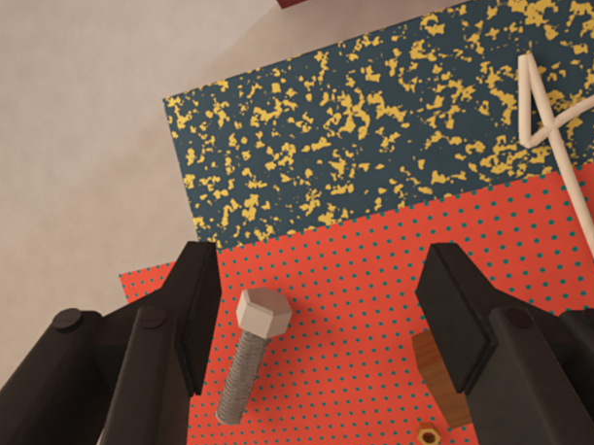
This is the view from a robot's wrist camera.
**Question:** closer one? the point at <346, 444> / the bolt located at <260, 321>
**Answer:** The bolt located at <260, 321>.

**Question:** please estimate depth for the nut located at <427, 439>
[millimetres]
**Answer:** 231 millimetres.

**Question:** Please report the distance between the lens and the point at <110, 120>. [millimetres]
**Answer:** 931 millimetres.

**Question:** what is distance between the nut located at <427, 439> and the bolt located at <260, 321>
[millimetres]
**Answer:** 139 millimetres.

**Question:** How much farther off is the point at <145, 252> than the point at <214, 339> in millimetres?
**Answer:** 714 millimetres.

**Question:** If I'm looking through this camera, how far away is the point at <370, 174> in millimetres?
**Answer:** 215 millimetres.

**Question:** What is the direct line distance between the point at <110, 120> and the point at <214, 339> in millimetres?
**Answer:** 880 millimetres.

